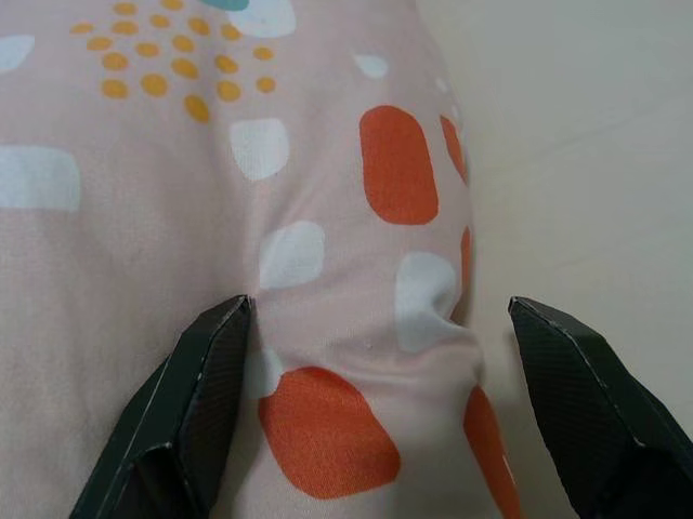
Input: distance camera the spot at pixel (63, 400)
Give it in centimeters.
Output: I'd estimate 7.4 centimeters.
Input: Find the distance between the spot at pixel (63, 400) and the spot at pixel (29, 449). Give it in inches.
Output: approx 0.3 inches
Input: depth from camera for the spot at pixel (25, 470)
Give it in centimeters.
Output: It's roughly 6.9 centimeters from the lens.
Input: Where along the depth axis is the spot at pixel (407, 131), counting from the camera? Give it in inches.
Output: 4.8 inches from the camera.
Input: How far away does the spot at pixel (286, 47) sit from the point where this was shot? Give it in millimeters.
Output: It's roughly 130 millimeters from the lens.
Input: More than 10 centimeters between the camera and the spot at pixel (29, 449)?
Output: Nope.
